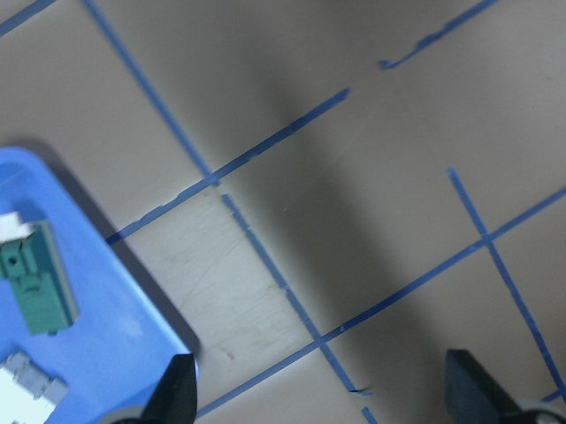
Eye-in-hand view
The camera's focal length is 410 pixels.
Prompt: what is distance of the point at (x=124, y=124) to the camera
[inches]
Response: About 17.4 inches from the camera.

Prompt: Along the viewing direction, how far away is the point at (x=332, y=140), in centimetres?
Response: It's 46.5 centimetres away.

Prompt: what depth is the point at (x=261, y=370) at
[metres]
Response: Its depth is about 0.509 metres.

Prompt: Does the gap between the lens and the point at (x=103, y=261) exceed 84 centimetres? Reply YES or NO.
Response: NO

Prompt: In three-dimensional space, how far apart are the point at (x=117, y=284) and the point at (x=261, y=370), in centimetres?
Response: About 20.3 centimetres.

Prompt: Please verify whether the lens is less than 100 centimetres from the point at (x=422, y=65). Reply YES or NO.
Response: YES

